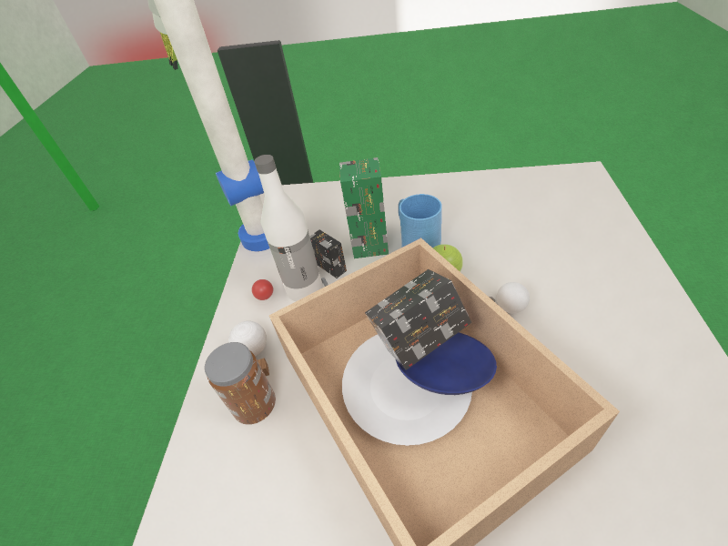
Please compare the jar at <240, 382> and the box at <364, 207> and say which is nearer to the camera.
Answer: the jar
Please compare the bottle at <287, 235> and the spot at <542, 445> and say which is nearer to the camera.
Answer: the spot at <542, 445>
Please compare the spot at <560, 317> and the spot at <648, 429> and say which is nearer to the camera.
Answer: the spot at <648, 429>
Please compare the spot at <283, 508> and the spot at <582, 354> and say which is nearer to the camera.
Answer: the spot at <283, 508>
